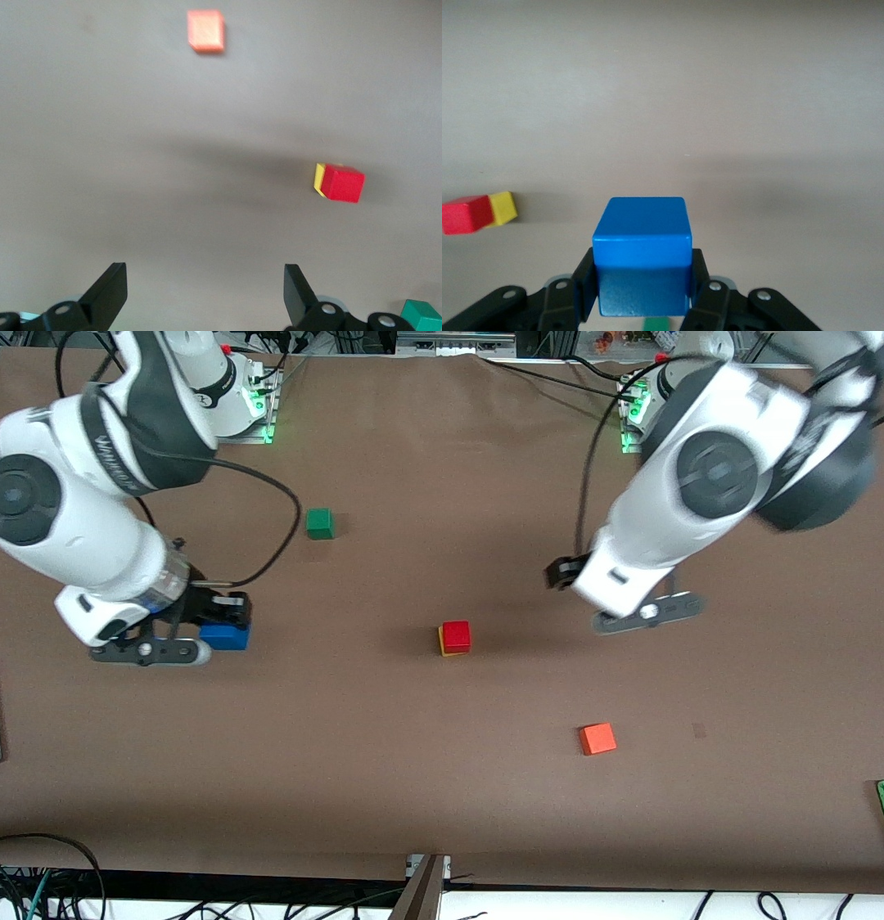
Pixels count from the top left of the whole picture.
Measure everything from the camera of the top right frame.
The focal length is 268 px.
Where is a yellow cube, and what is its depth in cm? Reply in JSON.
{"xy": [503, 206], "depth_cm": 47.2}
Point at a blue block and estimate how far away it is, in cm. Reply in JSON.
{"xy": [642, 259], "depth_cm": 13.2}
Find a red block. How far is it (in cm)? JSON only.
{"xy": [466, 214], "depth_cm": 40.0}
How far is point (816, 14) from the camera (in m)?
0.42
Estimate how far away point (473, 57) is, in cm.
45.6
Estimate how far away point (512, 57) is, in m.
0.45
